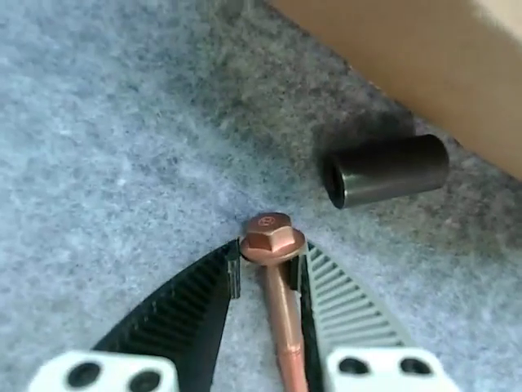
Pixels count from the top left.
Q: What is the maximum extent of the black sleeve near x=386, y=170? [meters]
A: 0.037 metres.
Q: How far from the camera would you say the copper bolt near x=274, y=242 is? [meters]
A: 0.107 metres.
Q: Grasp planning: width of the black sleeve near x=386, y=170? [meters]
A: 0.018 metres.
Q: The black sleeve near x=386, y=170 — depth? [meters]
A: 0.107 metres.
